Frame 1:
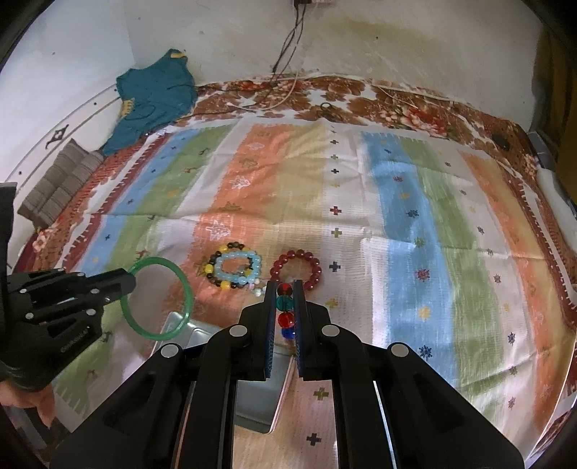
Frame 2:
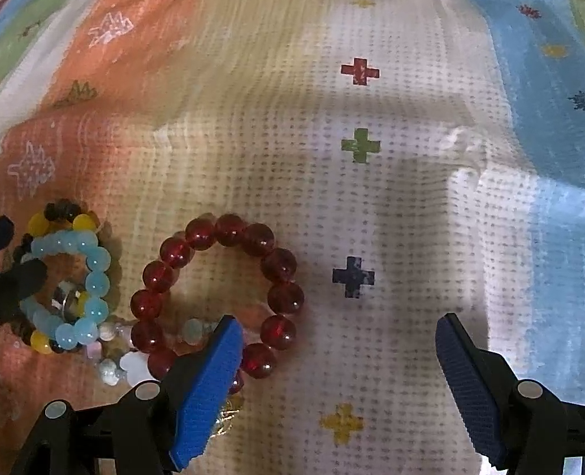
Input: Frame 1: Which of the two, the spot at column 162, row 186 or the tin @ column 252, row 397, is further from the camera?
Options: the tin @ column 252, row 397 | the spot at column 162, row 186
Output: the spot at column 162, row 186
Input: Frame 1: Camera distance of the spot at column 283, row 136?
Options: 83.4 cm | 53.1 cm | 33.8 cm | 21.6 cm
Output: 53.1 cm
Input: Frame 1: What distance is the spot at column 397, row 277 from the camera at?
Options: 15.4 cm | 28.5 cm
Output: 28.5 cm
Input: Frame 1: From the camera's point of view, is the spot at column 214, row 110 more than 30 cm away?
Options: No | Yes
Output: Yes
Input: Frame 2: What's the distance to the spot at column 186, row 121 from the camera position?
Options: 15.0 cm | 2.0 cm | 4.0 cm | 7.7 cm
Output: 15.0 cm
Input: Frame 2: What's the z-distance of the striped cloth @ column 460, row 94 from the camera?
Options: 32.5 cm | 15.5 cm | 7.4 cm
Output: 15.5 cm
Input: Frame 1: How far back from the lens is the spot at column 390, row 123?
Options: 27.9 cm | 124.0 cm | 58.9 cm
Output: 58.9 cm
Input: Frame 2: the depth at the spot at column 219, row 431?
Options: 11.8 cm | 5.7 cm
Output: 11.8 cm
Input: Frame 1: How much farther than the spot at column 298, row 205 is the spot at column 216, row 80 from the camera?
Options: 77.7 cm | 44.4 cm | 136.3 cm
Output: 44.4 cm
